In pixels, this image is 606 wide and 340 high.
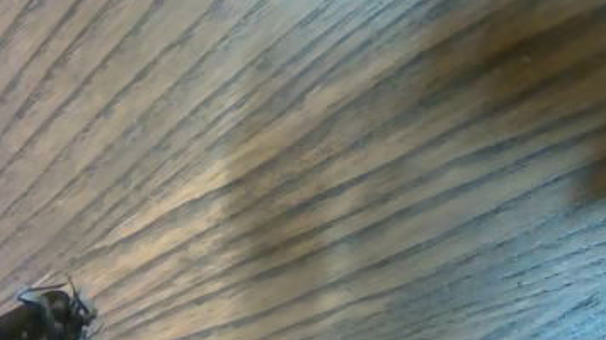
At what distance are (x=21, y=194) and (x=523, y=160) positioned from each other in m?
0.15

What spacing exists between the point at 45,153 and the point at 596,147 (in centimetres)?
14.9

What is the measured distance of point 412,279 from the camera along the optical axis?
139mm

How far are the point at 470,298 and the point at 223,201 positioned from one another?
0.07 m

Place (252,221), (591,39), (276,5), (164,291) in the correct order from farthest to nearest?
(164,291) → (252,221) → (276,5) → (591,39)

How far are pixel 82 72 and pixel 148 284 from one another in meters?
0.07

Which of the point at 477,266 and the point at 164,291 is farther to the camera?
the point at 164,291

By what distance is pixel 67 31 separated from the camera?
152mm

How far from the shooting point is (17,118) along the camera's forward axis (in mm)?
169

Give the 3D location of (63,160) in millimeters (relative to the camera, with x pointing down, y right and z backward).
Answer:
(-3, -68, -168)

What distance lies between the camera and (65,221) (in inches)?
6.94

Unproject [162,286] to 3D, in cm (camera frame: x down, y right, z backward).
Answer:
(3.4, -4.0, -17.1)

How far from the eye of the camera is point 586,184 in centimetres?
11.5

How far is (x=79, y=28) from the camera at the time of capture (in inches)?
5.92

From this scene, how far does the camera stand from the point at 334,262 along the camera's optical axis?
146 mm

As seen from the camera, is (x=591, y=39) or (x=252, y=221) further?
(x=252, y=221)

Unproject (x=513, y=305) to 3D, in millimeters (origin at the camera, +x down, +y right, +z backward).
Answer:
(33, 51, -132)

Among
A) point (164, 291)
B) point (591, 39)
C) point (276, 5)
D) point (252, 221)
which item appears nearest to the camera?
point (591, 39)

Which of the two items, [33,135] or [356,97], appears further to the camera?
[33,135]

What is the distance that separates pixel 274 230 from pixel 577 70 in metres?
0.08

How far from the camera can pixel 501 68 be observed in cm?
11.3

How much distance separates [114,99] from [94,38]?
0.055ft

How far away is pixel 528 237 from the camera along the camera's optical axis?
0.12 metres
